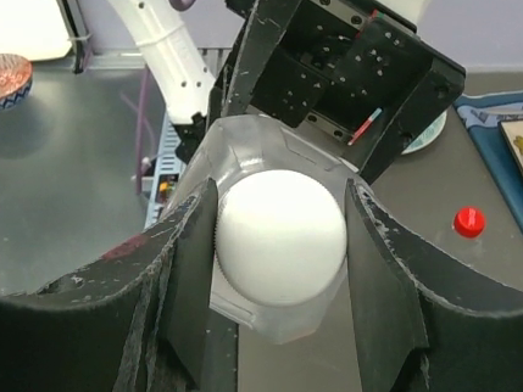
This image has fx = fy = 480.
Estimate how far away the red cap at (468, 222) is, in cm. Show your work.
Actual size ~ 3.4 cm
Edge pixels: (458, 233), (481, 210)
Size in pixels = sqrt((481 - 458)**2 + (233 - 210)**2) = 33 px
Depth = focal length * actual size / size in pixels = 480 * 3.4 / 33 = 49.5 cm
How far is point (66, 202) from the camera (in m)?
0.671
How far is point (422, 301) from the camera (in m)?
0.068
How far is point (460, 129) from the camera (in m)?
0.796
